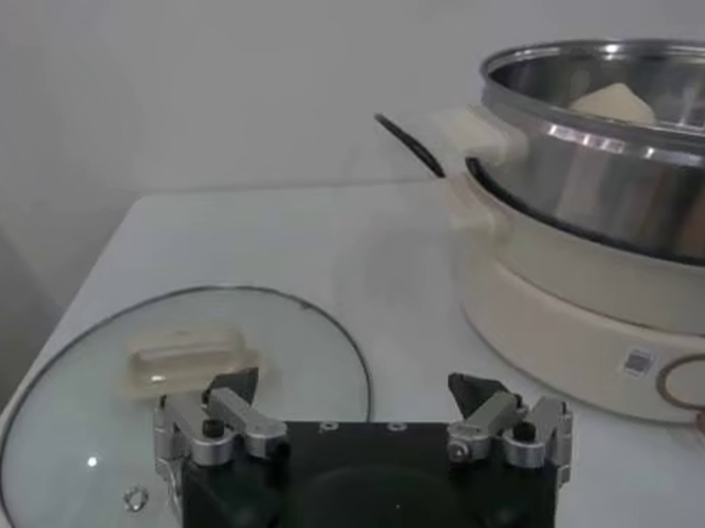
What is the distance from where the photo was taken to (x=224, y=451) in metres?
0.148

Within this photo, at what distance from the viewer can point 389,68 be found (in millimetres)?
614

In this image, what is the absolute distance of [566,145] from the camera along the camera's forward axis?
0.299 meters

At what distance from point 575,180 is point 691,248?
2.99 inches

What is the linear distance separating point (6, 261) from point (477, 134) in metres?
0.688

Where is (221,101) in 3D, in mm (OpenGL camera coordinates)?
(-168, 209, -603)

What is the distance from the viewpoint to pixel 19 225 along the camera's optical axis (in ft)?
2.112

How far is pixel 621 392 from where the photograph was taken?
35.6cm

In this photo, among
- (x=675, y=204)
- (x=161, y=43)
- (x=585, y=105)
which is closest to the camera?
(x=675, y=204)

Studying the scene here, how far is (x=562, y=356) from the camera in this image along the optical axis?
1.204ft

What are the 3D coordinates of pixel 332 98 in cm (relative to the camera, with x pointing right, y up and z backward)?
(-2.7, 21.7, -62.2)

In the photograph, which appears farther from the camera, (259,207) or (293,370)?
(259,207)

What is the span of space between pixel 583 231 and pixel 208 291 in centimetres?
34.2

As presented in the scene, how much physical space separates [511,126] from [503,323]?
16.0cm

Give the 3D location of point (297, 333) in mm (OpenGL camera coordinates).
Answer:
(-51, -64, -433)

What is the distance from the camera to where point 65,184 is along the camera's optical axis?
624 millimetres

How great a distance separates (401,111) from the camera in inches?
25.43

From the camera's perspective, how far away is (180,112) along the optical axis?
1.976 ft

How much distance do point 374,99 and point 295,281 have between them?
0.926 ft

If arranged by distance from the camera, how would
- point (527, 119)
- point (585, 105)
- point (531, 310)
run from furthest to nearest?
point (585, 105), point (531, 310), point (527, 119)

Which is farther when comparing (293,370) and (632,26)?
(632,26)

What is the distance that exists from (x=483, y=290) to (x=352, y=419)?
156 millimetres

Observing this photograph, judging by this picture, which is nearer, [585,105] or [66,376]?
[66,376]
